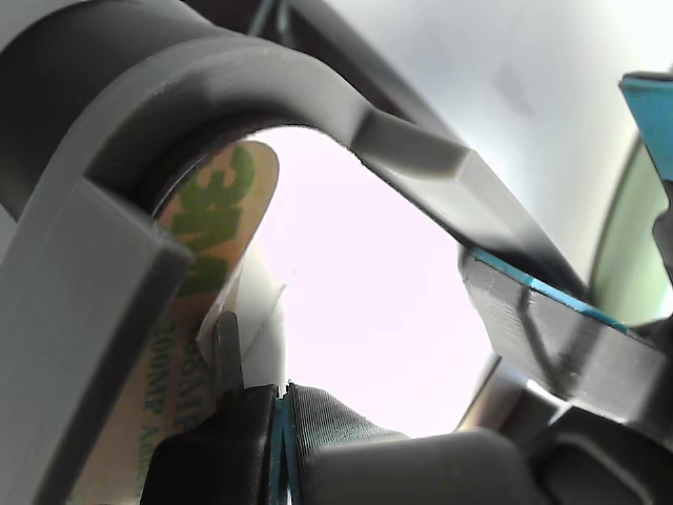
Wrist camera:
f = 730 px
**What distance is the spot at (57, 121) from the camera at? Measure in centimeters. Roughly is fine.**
around 10 centimeters

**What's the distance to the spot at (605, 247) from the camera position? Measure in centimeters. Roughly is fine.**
around 59 centimeters

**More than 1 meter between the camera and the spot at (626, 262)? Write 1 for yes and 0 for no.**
0

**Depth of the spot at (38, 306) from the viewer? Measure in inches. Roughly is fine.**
around 3 inches

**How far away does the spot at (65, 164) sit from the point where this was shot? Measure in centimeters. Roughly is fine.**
around 9 centimeters

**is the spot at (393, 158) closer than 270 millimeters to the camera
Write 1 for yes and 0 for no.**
1

